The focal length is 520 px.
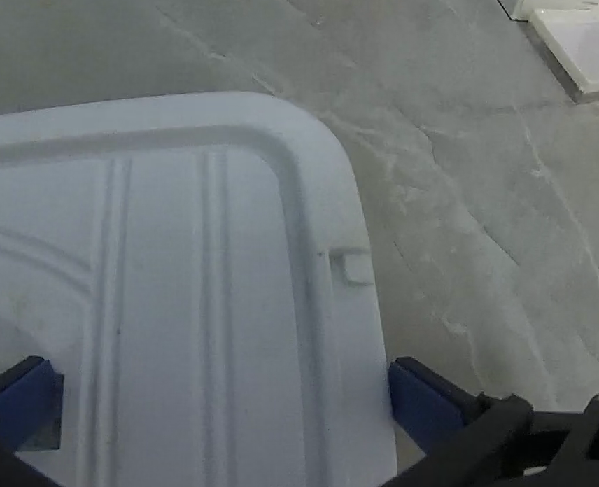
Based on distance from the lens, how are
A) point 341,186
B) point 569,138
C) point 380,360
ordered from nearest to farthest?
point 380,360, point 341,186, point 569,138

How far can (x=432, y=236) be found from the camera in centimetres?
18.5

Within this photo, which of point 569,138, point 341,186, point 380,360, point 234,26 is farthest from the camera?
point 234,26

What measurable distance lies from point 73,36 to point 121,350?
170 mm

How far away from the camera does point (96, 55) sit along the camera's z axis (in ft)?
0.729

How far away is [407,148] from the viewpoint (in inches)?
7.97

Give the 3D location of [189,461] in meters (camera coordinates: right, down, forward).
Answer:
(-0.029, 0.061, 0.134)

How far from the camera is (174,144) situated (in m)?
0.181

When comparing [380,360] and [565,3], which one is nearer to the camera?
[380,360]

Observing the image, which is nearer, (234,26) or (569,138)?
(569,138)

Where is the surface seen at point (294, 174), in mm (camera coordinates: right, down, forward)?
(-1, -23, 173)

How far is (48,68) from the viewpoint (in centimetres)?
21.8

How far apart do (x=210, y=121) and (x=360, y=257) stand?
0.072m

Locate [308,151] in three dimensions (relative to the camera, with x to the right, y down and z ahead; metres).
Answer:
(0.004, -0.031, 0.176)

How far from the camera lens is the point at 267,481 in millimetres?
133

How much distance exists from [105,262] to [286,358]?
0.215ft

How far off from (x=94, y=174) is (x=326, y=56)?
0.116 m

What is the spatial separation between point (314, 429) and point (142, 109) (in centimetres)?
12.8

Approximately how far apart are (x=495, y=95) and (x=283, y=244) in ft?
0.423

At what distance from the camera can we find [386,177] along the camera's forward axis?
0.196 metres

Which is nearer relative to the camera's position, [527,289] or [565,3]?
[527,289]

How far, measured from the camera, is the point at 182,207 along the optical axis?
16.9 centimetres

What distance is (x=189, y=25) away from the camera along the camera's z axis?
0.232m
